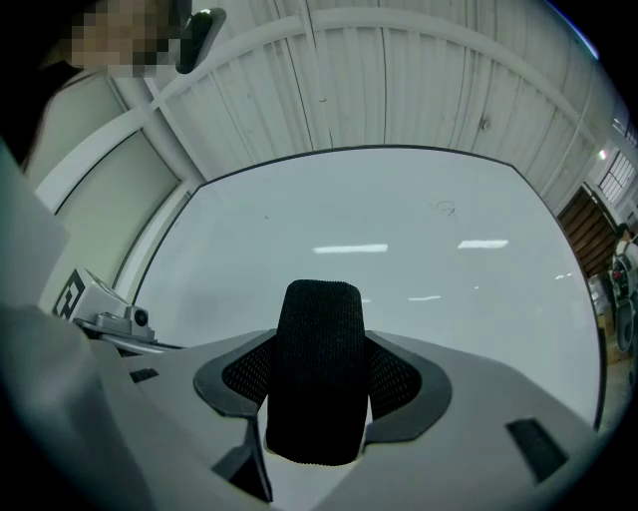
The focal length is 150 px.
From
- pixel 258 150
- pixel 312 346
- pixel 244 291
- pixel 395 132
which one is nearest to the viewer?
pixel 312 346

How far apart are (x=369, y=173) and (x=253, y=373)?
0.353m

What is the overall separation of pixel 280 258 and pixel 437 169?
387 mm

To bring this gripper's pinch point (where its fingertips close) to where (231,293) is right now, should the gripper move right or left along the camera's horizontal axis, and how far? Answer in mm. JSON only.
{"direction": "left", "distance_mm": 128}

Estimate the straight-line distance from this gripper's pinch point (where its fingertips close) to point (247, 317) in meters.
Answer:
0.124

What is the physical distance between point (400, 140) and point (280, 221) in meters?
1.597

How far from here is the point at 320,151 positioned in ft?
1.238

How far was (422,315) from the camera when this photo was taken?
0.143 m

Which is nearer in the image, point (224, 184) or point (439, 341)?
point (439, 341)

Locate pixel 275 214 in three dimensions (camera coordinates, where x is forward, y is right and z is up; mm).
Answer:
(276, -85, 76)

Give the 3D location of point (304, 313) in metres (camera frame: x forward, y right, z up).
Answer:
(0.093, -0.010, -0.038)

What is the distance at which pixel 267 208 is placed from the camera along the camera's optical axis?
290 mm

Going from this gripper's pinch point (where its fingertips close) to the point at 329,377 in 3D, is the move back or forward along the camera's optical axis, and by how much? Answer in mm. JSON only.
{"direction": "back", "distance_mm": 34}

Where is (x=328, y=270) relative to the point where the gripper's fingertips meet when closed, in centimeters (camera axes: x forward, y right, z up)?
(8.9, 1.8, 3.1)

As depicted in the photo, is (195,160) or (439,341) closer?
(439,341)

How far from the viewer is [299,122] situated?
1070 millimetres

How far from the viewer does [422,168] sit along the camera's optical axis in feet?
0.898

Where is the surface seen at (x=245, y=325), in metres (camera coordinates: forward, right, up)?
(0.178, -0.100, -0.096)

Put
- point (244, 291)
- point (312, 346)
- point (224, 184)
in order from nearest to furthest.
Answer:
point (312, 346) → point (244, 291) → point (224, 184)

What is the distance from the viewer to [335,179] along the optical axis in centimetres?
29.6

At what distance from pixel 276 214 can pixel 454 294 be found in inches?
11.99

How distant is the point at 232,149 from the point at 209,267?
1690mm

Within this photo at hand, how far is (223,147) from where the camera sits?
4.023 feet

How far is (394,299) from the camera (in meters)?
0.159

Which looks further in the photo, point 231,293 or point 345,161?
point 345,161

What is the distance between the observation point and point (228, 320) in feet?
0.611

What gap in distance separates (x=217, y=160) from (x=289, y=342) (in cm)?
199.3
